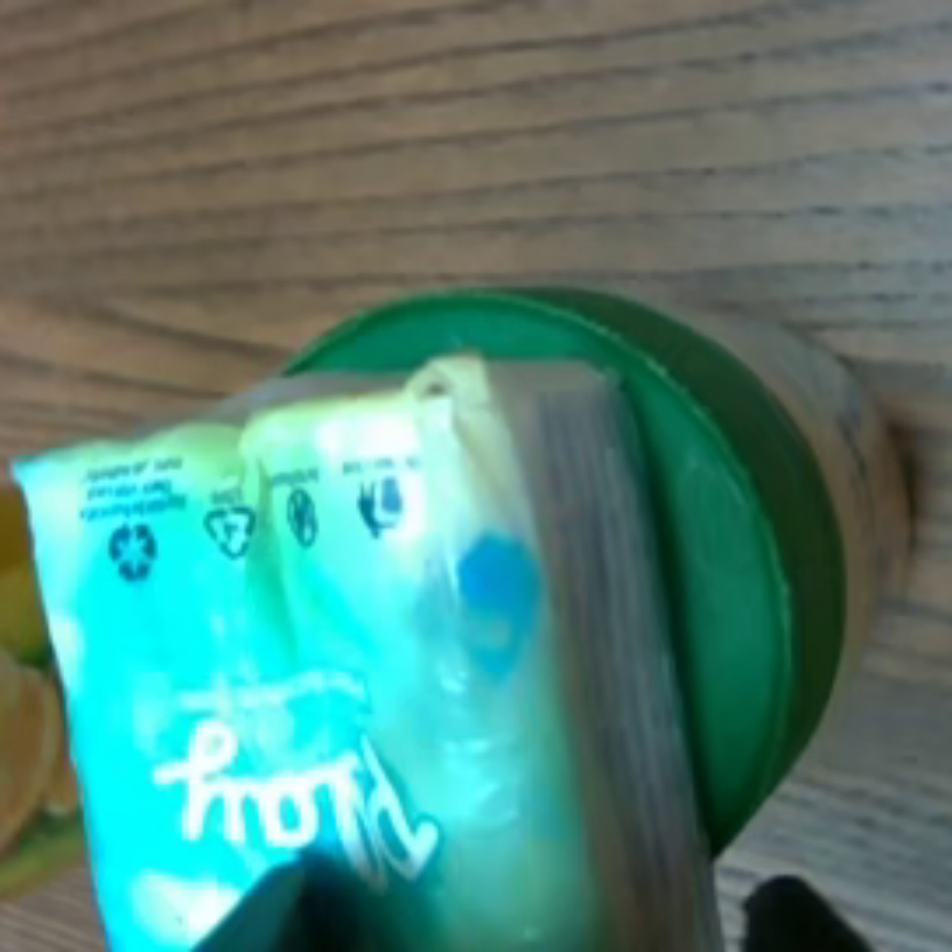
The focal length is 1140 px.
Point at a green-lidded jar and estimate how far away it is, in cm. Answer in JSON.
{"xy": [778, 488], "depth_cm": 10.6}
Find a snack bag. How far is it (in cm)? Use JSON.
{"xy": [351, 575], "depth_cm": 8.4}
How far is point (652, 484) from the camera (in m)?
0.100
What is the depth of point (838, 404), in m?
0.146
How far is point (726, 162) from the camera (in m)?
0.179
